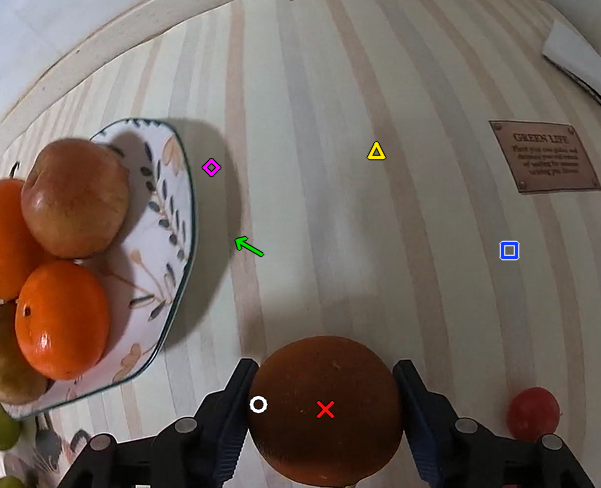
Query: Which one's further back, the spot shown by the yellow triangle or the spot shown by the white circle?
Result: The spot shown by the yellow triangle
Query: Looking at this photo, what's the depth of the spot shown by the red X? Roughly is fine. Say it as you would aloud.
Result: Seven centimetres
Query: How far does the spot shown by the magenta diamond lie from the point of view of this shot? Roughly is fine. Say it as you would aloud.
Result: Seventeen centimetres
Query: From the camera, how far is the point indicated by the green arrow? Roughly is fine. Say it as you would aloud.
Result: Fifteen centimetres
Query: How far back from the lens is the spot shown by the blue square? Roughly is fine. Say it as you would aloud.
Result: Twelve centimetres
